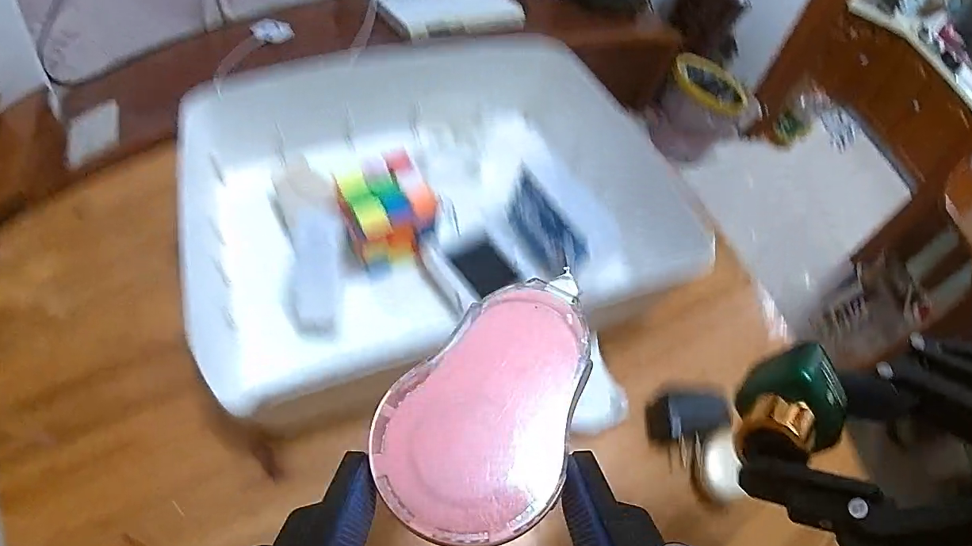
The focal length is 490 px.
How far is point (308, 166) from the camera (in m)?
0.34
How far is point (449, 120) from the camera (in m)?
0.40
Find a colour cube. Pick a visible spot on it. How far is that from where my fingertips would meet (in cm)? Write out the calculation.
Where the fingertips would meet: pixel (464, 466), depth ≈ 13.1 cm
Colour cube: pixel (386, 204), depth ≈ 29.2 cm
Ahead = object depth − fingertip depth = 29.2 − 13.1 = 16.1 cm
Right of the fingertips ≈ -4.9 cm
Down from the fingertips ≈ -11.9 cm
Distance = √(ahead² + right² + down²) = √(16.1² + (-4.9)² + (-11.9)²) = 20.6 cm
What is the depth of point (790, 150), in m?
1.65
